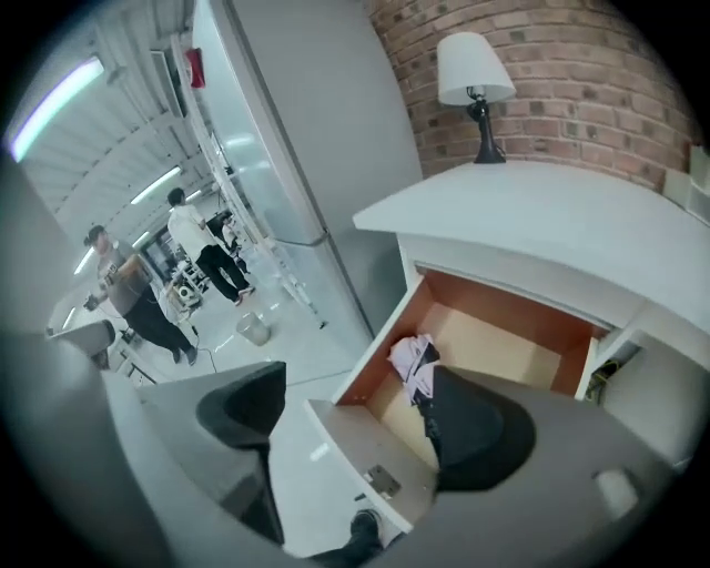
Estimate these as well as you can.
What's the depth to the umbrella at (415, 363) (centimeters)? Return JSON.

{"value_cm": 24.0}

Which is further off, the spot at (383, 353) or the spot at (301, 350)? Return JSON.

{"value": "spot at (301, 350)"}

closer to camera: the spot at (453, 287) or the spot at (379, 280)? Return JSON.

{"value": "spot at (453, 287)"}

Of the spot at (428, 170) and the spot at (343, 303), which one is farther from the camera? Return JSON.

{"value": "spot at (428, 170)"}

